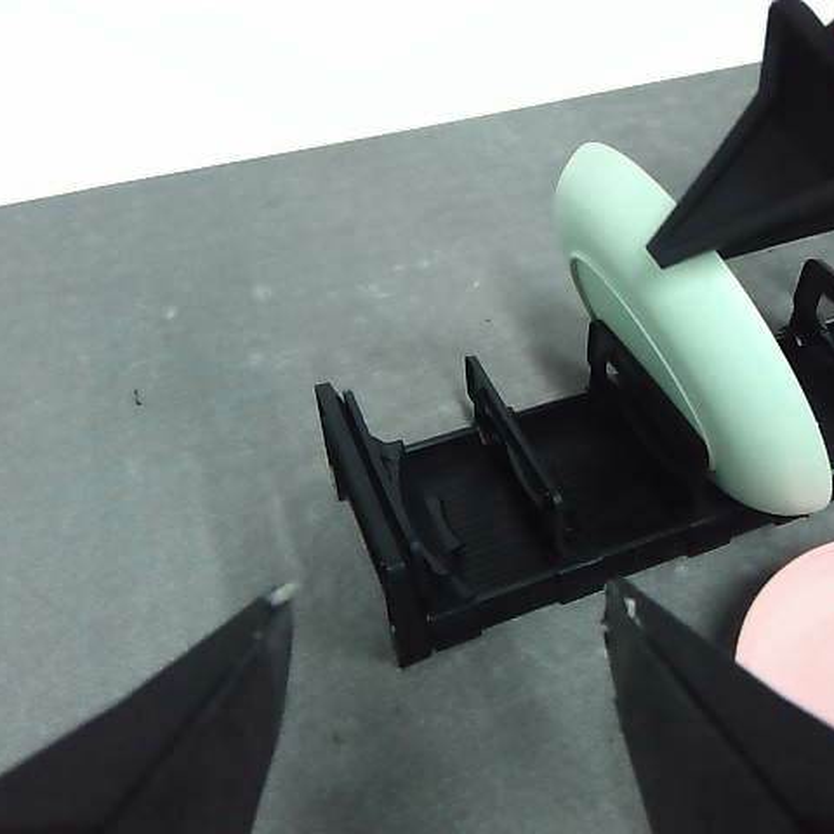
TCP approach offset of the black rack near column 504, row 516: 27 centimetres
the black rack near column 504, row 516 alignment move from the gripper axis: 3 centimetres right, 13 centimetres down
